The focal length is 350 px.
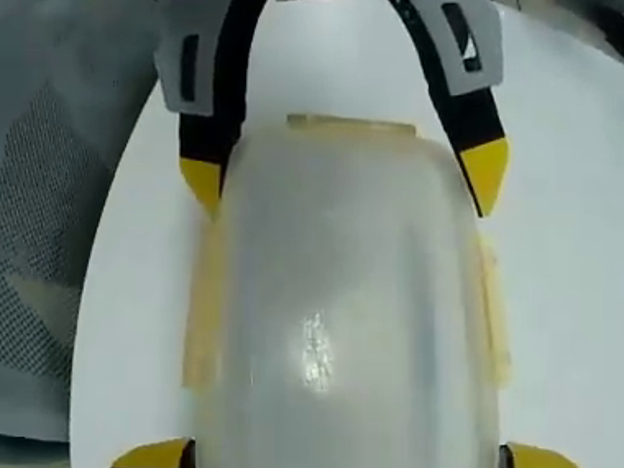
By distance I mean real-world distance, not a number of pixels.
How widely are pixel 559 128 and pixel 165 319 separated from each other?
0.396 meters

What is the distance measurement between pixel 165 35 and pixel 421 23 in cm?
9.4

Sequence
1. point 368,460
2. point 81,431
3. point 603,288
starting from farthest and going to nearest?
1. point 603,288
2. point 81,431
3. point 368,460

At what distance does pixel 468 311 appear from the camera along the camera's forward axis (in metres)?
0.161

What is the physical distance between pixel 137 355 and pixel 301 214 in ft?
0.408

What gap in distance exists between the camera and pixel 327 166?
19.5 centimetres

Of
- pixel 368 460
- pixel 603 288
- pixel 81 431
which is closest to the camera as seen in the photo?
pixel 368 460

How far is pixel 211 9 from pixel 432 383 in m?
0.183

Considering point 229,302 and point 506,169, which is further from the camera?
point 506,169

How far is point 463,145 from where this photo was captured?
129mm

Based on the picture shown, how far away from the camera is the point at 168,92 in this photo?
0.128m

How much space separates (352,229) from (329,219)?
0.52 inches

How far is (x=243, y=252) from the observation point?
0.173 metres

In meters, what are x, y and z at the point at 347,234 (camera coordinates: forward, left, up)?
(0.181, -0.018, 0.000)

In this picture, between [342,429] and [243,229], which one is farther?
[243,229]

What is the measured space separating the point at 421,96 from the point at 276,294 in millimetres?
225

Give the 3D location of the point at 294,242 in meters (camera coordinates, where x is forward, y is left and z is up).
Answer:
(0.177, 0.009, -0.004)

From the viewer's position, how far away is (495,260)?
20.9 cm

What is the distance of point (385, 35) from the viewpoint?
0.334 metres

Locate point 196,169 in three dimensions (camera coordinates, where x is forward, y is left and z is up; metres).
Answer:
(0.156, 0.055, 0.031)

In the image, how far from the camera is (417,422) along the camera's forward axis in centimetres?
13.5

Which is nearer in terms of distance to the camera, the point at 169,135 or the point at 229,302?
the point at 229,302

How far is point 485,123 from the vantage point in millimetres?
120
